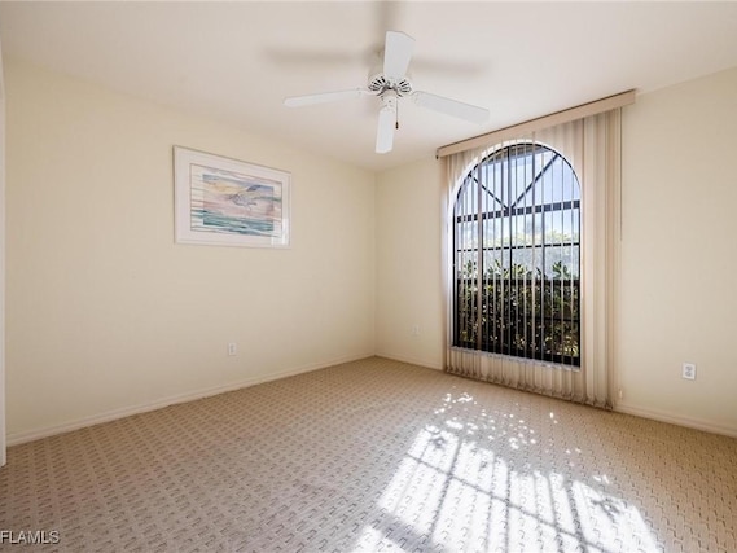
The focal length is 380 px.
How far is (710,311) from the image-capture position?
248 centimetres

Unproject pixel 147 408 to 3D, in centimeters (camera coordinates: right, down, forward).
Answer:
(-173, 104, 304)

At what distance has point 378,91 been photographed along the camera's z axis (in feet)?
7.67

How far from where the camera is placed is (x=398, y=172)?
461cm

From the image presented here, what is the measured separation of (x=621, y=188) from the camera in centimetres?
286

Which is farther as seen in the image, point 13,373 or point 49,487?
point 13,373

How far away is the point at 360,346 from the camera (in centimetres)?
475

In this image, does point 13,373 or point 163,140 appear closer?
point 13,373

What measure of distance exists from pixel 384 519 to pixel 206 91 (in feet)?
9.99

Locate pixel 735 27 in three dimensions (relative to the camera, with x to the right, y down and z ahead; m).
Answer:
(2.07, -1.40, 2.02)

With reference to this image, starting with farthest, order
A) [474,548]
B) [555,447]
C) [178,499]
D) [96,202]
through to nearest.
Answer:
[96,202] > [555,447] > [178,499] > [474,548]

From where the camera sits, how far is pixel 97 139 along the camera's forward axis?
2835 millimetres

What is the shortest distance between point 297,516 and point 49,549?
0.97 meters

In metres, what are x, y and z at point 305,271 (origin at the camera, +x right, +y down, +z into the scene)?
(-0.68, -0.06, 4.15)

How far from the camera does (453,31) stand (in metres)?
2.13

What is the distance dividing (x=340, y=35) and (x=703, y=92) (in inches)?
98.8

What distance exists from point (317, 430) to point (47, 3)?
289cm

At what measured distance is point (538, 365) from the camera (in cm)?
331

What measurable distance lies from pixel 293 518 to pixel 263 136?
327 cm

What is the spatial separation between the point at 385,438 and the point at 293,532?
0.96 m

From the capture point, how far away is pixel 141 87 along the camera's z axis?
2.85m

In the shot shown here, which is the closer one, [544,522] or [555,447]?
[544,522]

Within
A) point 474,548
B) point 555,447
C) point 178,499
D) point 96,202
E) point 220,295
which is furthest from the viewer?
point 220,295
